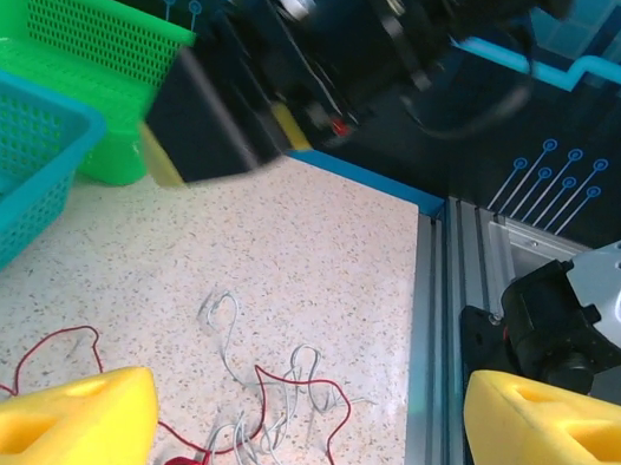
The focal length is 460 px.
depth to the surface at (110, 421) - 7 cm.
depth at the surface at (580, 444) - 7 cm.
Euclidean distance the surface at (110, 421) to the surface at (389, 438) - 36 cm.
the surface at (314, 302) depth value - 47 cm.
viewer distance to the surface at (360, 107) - 22 cm.
